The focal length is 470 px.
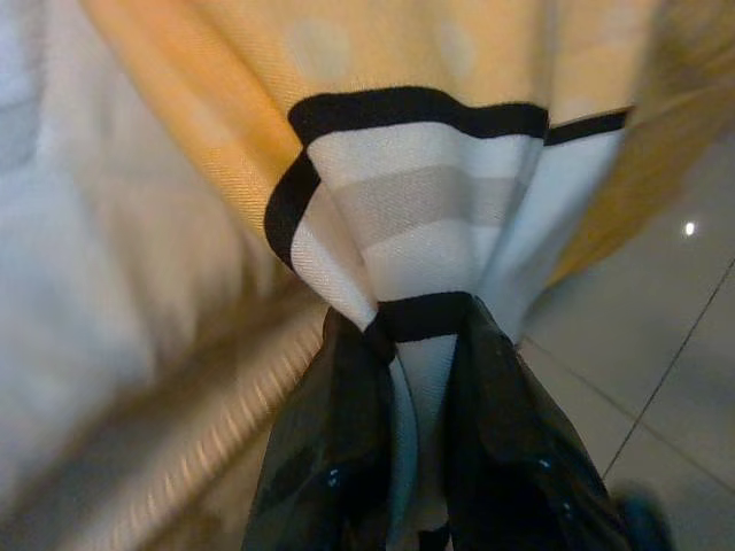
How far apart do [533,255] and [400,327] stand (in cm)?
4.4

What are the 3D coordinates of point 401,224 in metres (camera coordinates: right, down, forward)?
(0.004, -0.008, 0.072)

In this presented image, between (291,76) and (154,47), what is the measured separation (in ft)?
0.12

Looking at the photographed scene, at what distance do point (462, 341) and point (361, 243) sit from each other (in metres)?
0.02

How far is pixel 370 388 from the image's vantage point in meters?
0.07

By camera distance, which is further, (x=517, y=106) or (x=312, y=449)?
(x=517, y=106)

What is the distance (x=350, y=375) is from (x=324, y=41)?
5.2cm

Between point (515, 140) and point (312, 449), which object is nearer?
point (312, 449)

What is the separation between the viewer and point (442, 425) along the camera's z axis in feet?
0.25

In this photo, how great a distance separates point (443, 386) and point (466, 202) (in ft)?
0.10

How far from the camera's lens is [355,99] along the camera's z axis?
72mm

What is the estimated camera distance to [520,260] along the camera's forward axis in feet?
0.33

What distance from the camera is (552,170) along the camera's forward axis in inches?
4.05

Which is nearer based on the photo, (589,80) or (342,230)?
(342,230)

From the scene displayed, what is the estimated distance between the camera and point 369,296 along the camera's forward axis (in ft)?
0.24

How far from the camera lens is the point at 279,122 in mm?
78

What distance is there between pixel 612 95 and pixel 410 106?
2.63 inches

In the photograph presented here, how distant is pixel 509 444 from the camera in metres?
0.06

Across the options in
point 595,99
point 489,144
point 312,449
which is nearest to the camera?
point 312,449

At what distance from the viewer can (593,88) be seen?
111mm

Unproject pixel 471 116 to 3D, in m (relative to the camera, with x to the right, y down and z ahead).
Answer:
(0.018, -0.029, 0.086)

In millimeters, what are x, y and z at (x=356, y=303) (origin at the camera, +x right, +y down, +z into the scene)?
(-3, 4, 73)

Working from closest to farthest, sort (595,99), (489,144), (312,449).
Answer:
(312,449)
(489,144)
(595,99)
